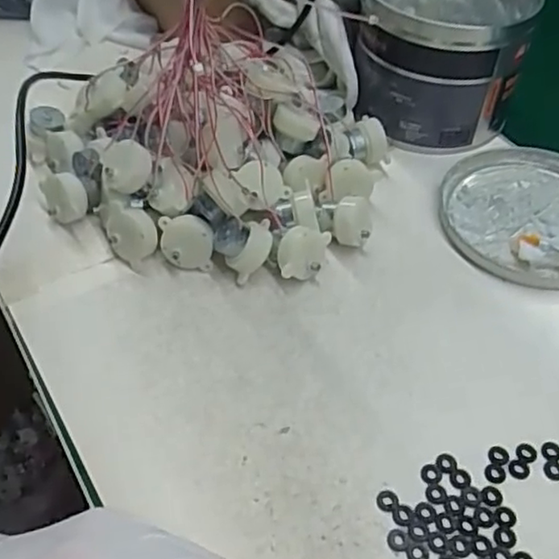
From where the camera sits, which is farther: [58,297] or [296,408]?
[58,297]

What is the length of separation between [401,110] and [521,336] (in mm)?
194

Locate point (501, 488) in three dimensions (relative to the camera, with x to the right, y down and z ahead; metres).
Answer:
(0.111, 0.105, 0.318)

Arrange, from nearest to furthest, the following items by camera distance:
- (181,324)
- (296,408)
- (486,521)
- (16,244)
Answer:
(486,521)
(296,408)
(181,324)
(16,244)

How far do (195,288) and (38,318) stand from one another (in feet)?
0.31

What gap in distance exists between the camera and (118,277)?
1.350ft

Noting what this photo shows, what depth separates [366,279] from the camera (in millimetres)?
403

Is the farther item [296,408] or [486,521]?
[296,408]

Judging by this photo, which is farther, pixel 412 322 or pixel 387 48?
pixel 387 48

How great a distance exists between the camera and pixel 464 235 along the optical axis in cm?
43.7

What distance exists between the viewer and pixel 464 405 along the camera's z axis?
1.147ft

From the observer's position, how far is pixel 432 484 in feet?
1.05

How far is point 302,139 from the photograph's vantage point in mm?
449

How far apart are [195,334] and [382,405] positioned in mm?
116

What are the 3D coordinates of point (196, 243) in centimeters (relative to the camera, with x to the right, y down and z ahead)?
(-5.1, -2.2, 40.0)

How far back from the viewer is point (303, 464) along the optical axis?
32.8cm

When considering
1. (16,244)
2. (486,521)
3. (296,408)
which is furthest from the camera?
(16,244)

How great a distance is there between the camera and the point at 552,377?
0.36 metres

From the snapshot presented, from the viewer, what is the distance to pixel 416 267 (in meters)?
0.42

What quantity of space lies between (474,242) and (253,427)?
0.660ft

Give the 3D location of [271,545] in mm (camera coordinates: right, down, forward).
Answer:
(-3, 124, 298)

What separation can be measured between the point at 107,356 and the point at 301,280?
0.12 metres

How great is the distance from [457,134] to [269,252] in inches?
7.34
